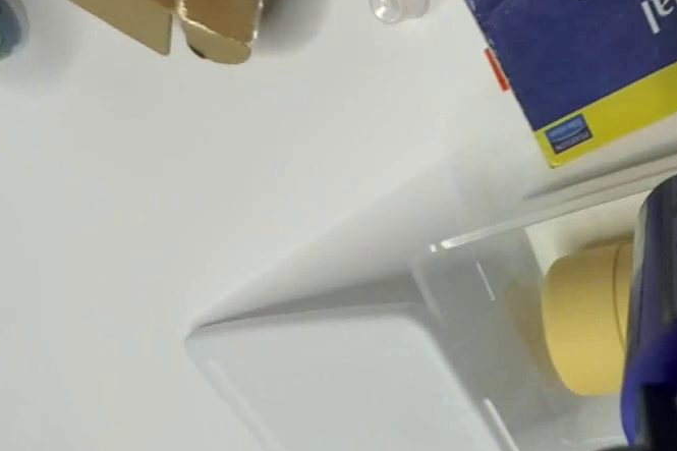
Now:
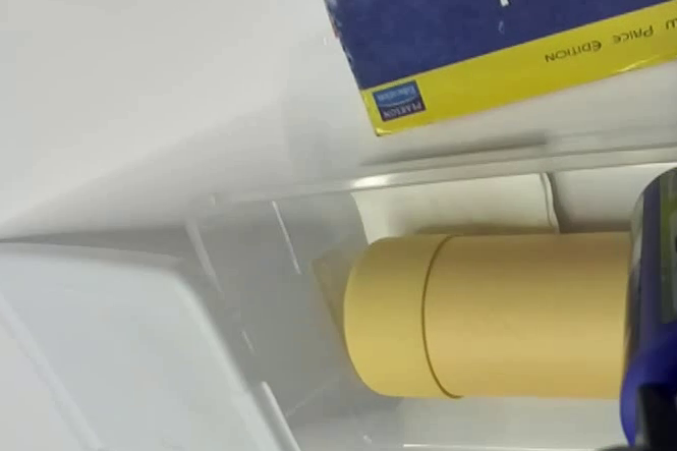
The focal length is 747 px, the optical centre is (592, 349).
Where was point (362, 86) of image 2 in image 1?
[535, 127]
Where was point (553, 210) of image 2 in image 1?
out of view
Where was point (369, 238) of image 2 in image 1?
[542, 262]
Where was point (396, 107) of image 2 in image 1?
[566, 140]
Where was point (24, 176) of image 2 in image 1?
[232, 263]
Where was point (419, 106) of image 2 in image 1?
[587, 135]
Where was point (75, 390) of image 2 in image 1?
[290, 442]
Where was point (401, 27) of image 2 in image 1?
[565, 71]
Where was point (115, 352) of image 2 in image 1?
[333, 400]
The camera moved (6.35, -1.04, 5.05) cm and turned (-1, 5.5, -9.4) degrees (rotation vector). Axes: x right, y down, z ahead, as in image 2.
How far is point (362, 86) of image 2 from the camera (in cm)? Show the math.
Same point in image 1: (535, 127)
Lens distortion: small
Without the rotation = (535, 127) rotated by (1, -5.5, 9.4) degrees = (501, 98)
Disparity in x = 501 - 362 = 139 px
Pixels from centre = 501 - 592 = -91 px
Depth = (focal length * move right - pixels from centre * move ahead) / disparity = (747 * 6.35 - (-91) * 5.05) / 139 = (4743.45 - (-459.55)) / 139 = 5203 / 139 = 37.4 cm
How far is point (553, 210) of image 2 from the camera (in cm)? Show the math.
Same point in image 1: out of view, so can't triangulate
Depth: about 42.9 cm
